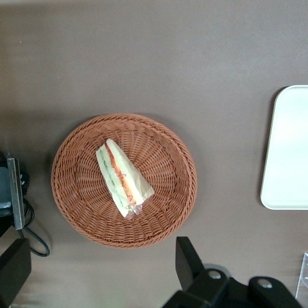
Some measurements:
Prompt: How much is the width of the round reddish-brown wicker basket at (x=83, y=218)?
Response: 29.1 centimetres

